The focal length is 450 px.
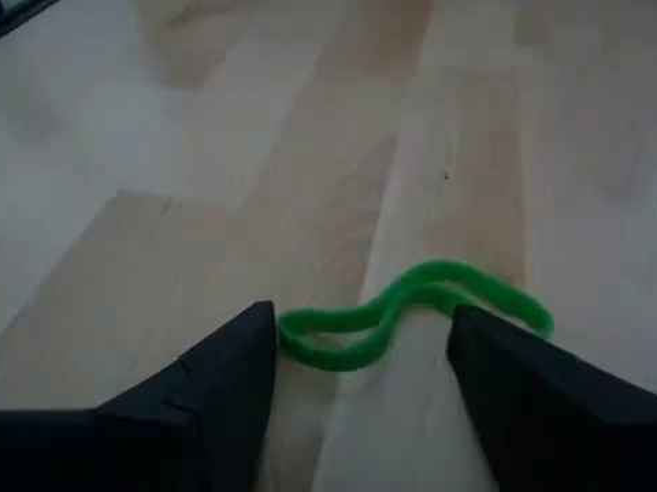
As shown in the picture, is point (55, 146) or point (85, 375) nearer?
point (85, 375)

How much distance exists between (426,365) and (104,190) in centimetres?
10.5

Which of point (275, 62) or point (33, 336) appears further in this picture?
point (275, 62)

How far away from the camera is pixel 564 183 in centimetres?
13.1

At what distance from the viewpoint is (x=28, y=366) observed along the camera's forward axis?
0.10m

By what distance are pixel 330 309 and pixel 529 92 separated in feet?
0.38

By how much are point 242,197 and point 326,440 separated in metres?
0.07

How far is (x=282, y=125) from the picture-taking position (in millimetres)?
150

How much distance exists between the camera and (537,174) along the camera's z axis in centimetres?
13.4

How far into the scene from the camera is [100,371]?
0.318ft

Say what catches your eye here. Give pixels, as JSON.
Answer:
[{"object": "single loose green rubber band", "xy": [392, 317]}]

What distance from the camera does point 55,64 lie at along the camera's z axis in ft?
0.59

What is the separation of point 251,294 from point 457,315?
0.160 feet

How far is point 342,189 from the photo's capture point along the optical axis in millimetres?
131

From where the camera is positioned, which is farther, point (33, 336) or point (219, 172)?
point (219, 172)

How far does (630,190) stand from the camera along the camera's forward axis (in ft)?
0.42

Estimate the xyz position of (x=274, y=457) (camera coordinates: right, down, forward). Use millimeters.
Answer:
(-11, 42, 87)

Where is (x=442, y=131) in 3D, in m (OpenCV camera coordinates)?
(0.037, -0.038, 0.147)
